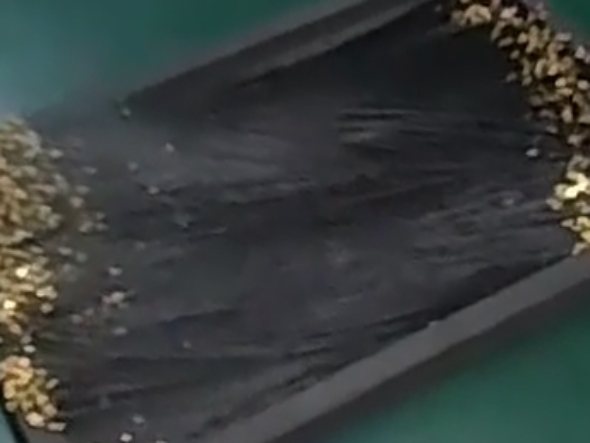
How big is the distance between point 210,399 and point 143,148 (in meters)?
0.099

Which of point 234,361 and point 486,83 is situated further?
point 486,83

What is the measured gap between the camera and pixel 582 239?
414 millimetres

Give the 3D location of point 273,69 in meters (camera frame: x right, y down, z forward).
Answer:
(-0.008, -0.057, 0.468)

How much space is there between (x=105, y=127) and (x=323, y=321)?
0.108 m

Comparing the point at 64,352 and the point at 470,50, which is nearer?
the point at 64,352

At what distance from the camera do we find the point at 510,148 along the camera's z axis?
0.440 meters

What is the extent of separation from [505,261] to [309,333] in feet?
0.227

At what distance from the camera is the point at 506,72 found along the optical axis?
460mm

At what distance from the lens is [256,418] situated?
38.0cm

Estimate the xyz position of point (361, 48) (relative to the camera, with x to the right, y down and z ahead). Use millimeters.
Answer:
(25, -66, 476)

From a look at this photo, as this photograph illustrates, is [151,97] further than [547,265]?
Yes

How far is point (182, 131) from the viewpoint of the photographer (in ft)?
1.455

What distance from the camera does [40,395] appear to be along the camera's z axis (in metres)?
0.378

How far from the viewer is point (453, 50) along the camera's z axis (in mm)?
468

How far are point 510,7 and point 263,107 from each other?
10.6 cm

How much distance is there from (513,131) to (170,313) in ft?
0.458

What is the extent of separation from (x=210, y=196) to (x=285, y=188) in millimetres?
26

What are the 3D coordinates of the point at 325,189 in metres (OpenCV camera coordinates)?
(0.010, -0.011, 0.428)

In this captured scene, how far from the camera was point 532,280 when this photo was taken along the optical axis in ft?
1.331

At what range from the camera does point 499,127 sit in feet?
1.459
